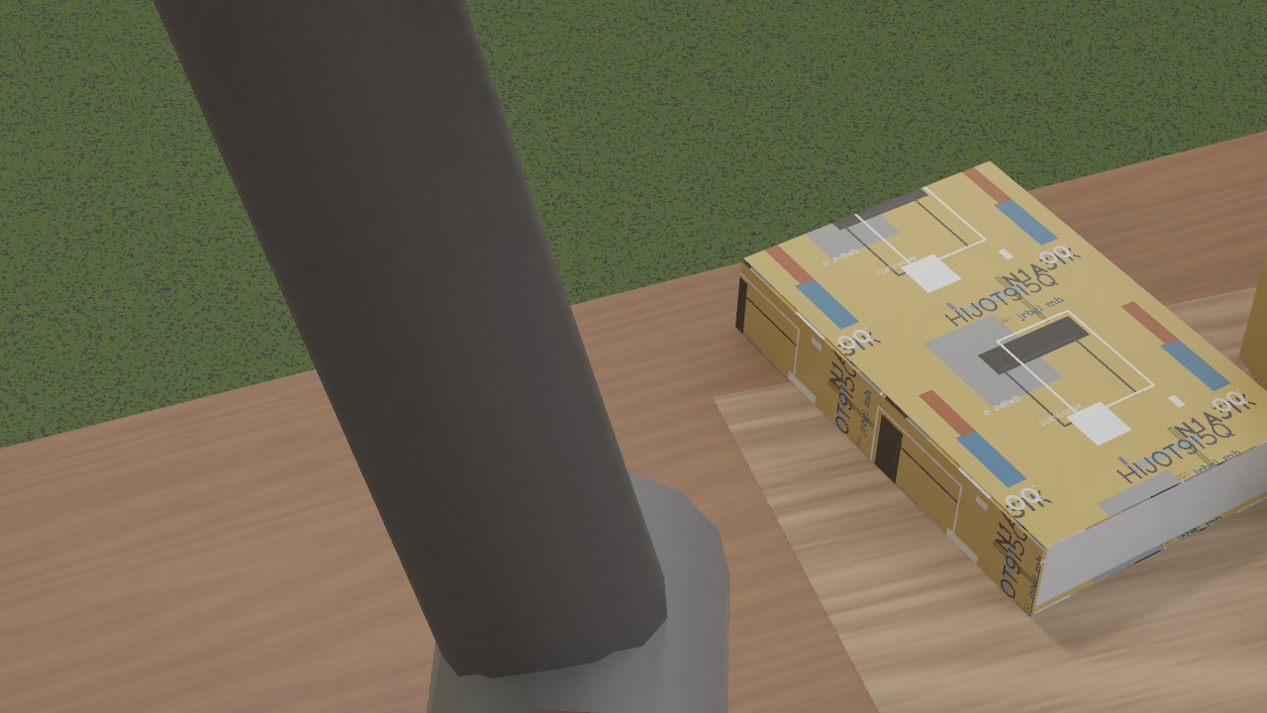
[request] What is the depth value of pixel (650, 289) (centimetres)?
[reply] 102.9cm
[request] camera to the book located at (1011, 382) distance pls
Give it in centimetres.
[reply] 94.4cm
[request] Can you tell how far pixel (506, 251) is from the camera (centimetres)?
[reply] 62.3cm
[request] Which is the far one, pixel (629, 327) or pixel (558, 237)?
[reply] pixel (558, 237)
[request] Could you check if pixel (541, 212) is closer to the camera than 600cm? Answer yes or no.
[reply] yes
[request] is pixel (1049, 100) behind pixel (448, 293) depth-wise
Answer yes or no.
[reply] yes
